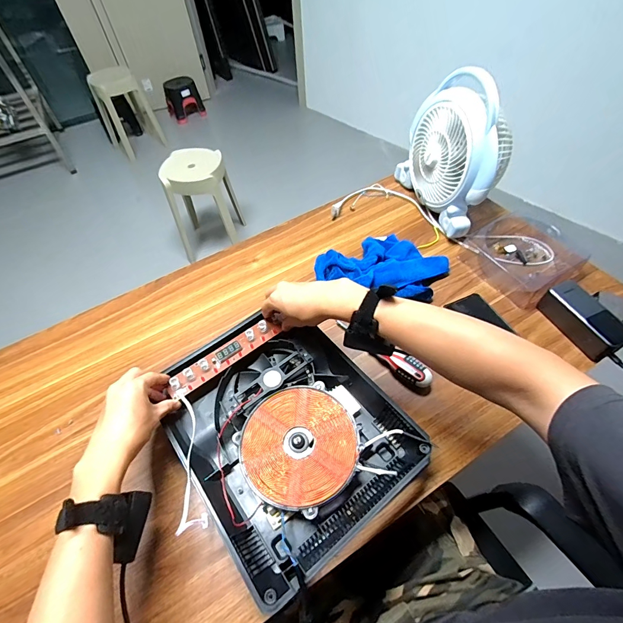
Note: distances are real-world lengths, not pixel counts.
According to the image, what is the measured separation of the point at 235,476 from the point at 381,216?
0.614m

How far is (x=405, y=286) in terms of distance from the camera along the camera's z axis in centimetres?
62.3

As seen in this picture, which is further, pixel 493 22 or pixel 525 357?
pixel 493 22

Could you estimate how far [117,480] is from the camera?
0.364 meters

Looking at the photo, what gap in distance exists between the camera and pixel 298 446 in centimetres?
45.8

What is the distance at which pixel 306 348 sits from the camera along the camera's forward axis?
1.906 feet

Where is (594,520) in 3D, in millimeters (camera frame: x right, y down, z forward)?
(243, 180, 299)

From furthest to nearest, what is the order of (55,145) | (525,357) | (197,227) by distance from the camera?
(55,145) > (197,227) > (525,357)

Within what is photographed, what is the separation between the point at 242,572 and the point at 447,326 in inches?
13.78

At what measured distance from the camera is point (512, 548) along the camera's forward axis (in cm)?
70.6

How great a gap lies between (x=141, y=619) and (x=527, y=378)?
506 mm

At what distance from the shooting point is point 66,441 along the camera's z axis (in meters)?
0.534

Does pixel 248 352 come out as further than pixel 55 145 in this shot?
No

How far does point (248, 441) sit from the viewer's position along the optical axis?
1.533ft

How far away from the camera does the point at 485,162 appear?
637 mm

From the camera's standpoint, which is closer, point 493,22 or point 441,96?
point 441,96

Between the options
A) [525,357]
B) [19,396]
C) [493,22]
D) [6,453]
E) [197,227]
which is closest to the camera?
[525,357]

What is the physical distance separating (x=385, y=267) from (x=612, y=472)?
0.422m

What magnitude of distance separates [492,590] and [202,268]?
755 millimetres

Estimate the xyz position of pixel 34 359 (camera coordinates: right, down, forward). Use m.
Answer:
(-0.497, 0.086, 0.619)

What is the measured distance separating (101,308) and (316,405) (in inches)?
19.03

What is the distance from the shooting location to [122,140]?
2383mm

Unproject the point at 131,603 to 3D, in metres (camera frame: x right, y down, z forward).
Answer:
(-0.215, 0.348, 0.408)
